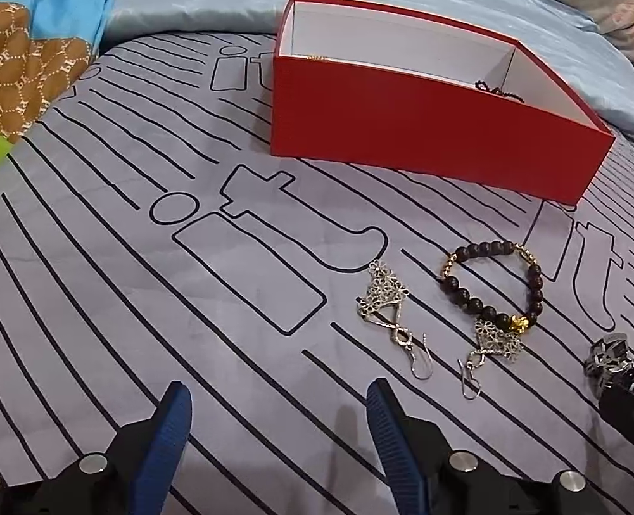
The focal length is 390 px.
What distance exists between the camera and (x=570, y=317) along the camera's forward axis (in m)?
0.182

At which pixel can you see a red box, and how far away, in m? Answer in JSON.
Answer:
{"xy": [429, 108], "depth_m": 0.199}

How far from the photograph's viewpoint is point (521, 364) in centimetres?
16.1

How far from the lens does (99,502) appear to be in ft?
0.188

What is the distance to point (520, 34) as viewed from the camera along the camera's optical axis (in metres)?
0.476

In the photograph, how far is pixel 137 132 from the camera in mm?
234

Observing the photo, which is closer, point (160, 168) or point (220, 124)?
point (160, 168)

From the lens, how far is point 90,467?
0.064 meters

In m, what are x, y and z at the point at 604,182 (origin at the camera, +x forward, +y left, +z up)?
(0.280, -0.264, 0.072)

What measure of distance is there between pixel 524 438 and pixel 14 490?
7.10 inches

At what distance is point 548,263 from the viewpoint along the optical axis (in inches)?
8.01

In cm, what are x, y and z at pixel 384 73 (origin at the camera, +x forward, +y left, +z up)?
(18.4, -3.6, 9.5)

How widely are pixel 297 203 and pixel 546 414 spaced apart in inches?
6.45

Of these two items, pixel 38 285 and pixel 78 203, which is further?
pixel 78 203

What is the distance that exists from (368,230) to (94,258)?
13.8 centimetres

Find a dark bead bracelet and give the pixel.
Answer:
[492,286]

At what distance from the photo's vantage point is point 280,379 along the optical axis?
0.474 feet

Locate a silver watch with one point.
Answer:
(615, 358)

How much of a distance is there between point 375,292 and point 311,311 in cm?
3.1

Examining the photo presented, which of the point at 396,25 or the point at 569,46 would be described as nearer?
the point at 396,25
